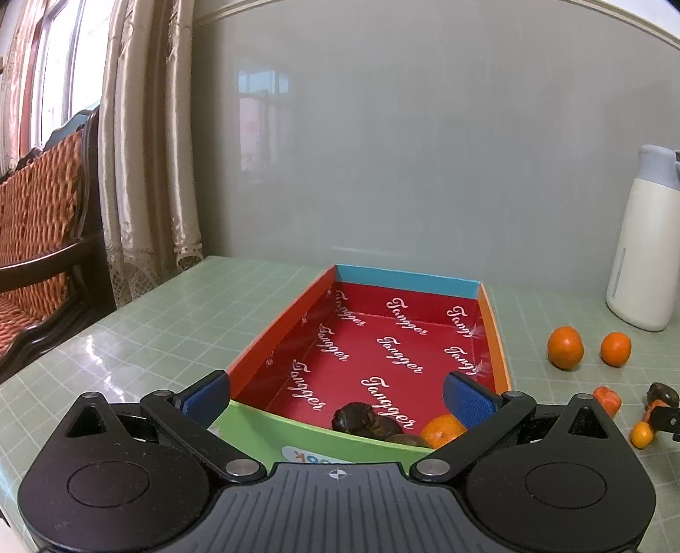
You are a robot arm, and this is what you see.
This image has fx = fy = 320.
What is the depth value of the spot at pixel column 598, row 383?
23.1 cm
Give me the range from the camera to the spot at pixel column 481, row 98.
41.3 cm
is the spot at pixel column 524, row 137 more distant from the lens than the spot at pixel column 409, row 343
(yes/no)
Yes
